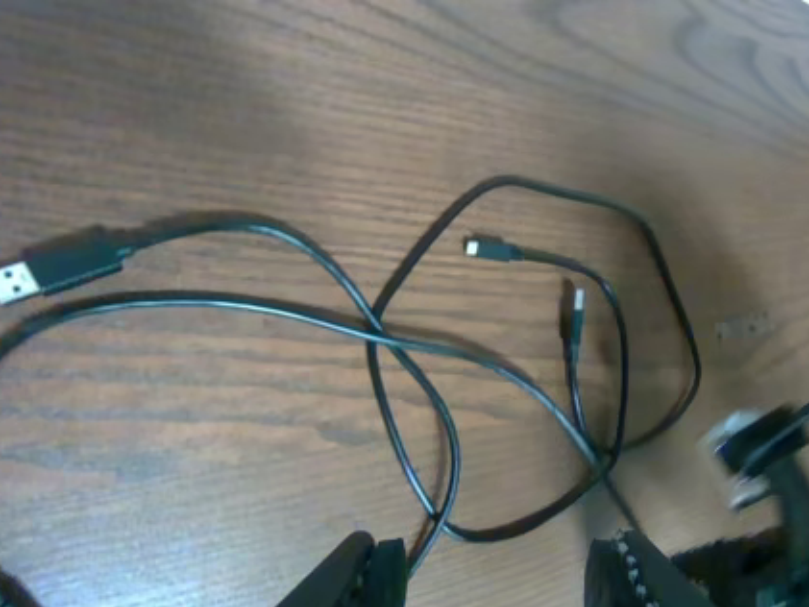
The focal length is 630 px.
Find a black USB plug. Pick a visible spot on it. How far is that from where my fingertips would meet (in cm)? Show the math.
Where the fingertips would meet: at (492, 567), depth ~ 9.5 cm
Black USB plug: at (77, 258), depth ~ 22.8 cm
Forward = object depth - fingertip depth = 22.8 - 9.5 = 13.3 cm
Right of the fingertips ~ -15.4 cm
Down from the fingertips ~ -6.6 cm
Straight-line distance = sqrt(forward**2 + right**2 + down**2) = sqrt(13.3**2 + (-15.4)**2 + (-6.6)**2) = 21.4 cm
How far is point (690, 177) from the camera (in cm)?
46.1
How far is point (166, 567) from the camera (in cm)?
24.1
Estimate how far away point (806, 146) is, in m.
0.570
